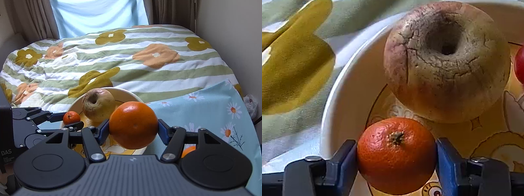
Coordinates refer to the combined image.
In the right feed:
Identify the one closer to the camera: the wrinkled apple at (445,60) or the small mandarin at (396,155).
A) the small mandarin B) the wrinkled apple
A
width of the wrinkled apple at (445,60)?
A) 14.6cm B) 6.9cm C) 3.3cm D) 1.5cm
B
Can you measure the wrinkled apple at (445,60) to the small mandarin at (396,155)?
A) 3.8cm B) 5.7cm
B
